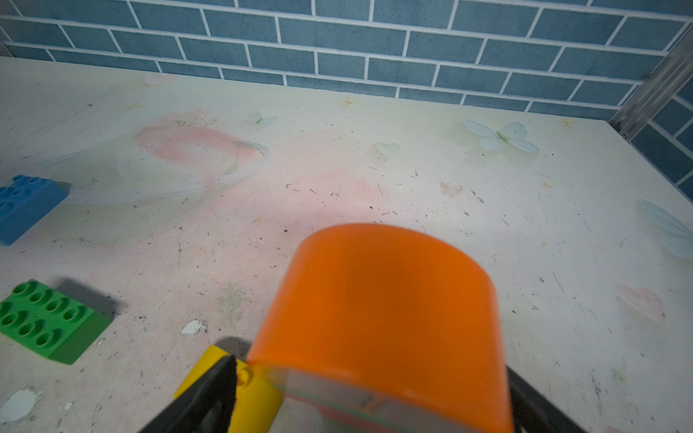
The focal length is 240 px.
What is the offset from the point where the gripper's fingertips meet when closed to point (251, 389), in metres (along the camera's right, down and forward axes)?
(-0.061, 0.044, 0.055)

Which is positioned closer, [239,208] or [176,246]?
[176,246]

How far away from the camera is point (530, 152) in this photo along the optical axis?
0.367 metres

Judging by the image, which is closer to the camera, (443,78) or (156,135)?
(156,135)

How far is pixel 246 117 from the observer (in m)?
0.382

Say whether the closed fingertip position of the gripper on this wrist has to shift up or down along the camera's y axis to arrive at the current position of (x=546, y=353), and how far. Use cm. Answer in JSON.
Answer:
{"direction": "down", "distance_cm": 4.4}

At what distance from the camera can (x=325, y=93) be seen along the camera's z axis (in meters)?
0.444

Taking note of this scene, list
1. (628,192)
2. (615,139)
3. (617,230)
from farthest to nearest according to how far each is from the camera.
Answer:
1. (615,139)
2. (628,192)
3. (617,230)

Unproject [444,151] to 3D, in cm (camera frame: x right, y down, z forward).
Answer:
(13.7, -9.7, 35.4)

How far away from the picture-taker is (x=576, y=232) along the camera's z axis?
272mm

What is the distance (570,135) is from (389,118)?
0.985 feet

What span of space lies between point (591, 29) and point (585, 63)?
0.046m

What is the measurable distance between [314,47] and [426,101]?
0.228m

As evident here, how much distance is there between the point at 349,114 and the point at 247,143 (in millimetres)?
170

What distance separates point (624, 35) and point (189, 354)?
0.675 m

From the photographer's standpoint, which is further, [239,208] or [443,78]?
[443,78]

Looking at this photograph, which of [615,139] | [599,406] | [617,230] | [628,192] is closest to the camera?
[599,406]

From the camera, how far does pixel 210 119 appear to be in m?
0.374

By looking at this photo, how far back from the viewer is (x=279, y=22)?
415 millimetres

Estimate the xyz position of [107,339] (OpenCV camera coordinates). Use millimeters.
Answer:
(-180, 80, 181)

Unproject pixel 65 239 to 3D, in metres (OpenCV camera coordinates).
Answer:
(-0.269, 0.013, 0.231)

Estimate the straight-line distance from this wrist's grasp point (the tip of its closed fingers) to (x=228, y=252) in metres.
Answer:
0.180

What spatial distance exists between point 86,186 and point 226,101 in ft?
0.724

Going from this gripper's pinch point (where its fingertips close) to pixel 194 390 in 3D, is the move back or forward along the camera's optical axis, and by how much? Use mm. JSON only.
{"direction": "back", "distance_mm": 22}

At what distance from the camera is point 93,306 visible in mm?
194

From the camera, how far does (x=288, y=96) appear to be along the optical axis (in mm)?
432

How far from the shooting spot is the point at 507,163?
0.346m
